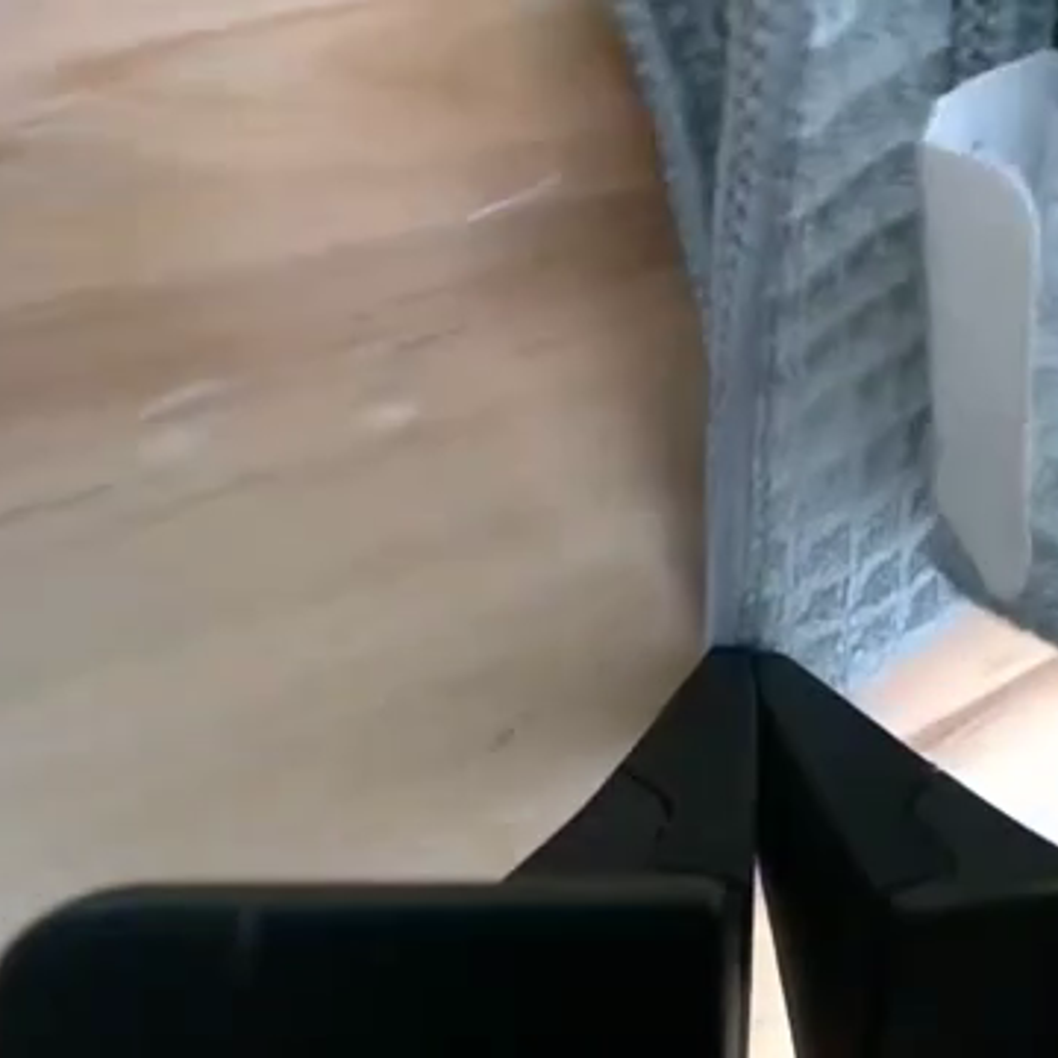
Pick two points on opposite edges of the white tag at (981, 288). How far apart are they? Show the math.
Real size ≈ 5.1 cm
Edge pixels: (960, 538), (1000, 70)
Size in the image = √((1000 − 960)² + (538 − 70)²) = 470 px
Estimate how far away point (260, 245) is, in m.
0.068
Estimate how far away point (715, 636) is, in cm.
10.5
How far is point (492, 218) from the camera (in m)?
0.077
